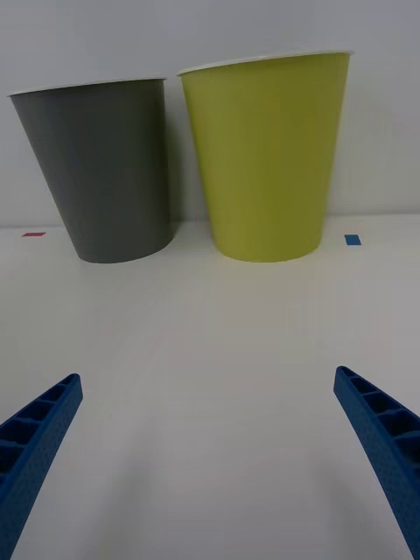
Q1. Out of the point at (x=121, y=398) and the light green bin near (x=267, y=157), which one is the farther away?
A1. the light green bin near (x=267, y=157)

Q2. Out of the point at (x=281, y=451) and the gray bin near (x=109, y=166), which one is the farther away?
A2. the gray bin near (x=109, y=166)

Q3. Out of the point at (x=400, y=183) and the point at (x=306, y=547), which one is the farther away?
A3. the point at (x=400, y=183)

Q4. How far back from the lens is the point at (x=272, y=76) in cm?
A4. 33.1 cm

